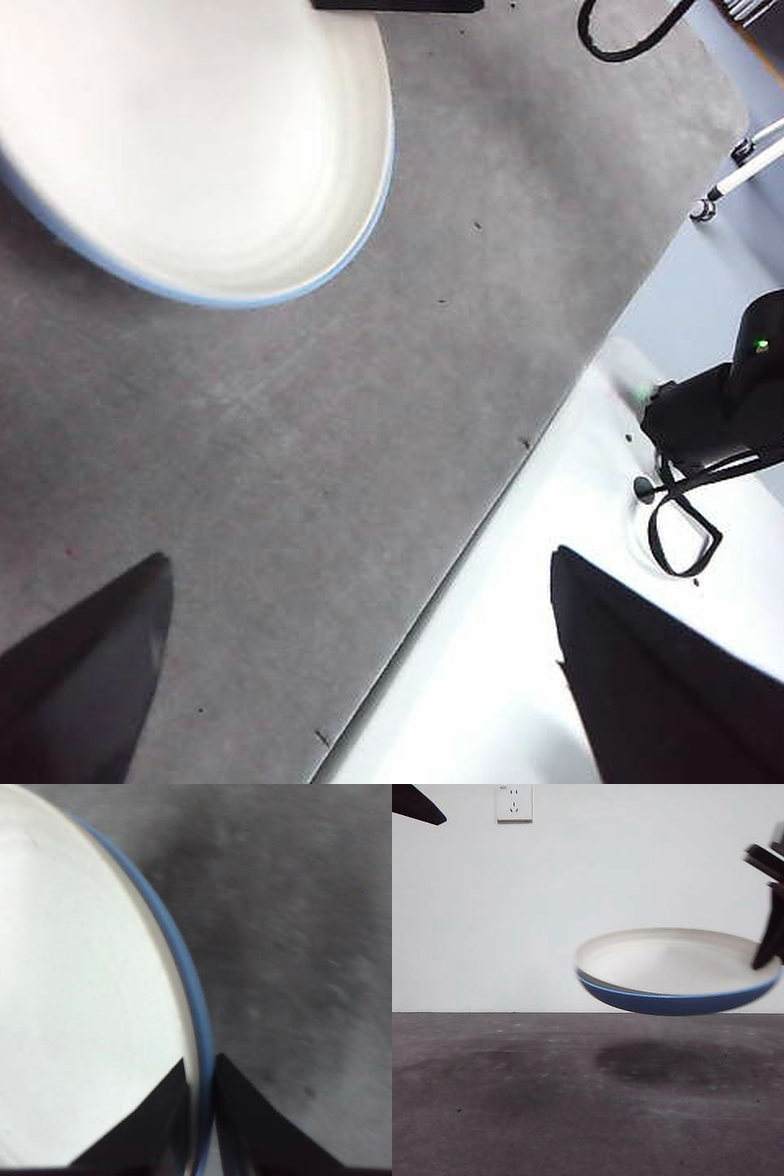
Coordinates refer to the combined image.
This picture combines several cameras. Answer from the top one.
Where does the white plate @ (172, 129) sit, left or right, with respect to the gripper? left
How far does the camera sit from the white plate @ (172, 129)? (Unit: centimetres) 35.8 cm
